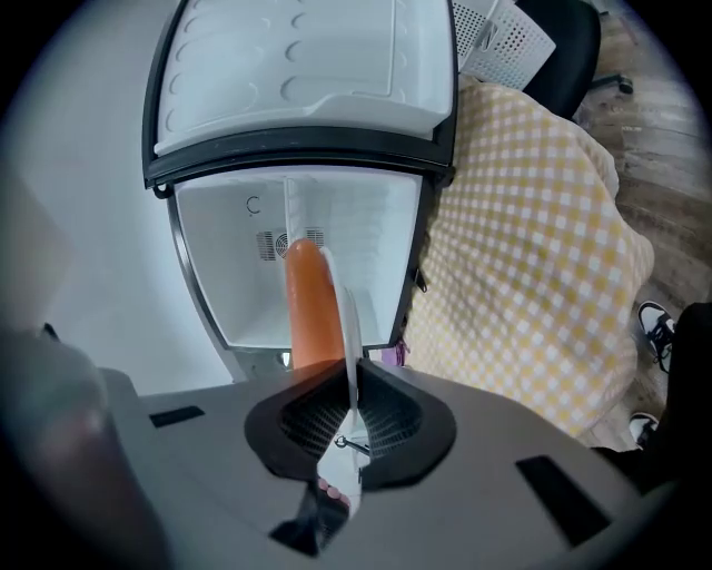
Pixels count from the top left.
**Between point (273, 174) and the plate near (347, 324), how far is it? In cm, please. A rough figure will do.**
approx 21 centimetres

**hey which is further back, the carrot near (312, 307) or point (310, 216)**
Probably point (310, 216).

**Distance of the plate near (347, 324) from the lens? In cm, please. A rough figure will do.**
It's roughly 11 centimetres from the lens.

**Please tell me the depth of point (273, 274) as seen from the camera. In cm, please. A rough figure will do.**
I'd estimate 46 centimetres.

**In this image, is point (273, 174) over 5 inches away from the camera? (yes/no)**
yes

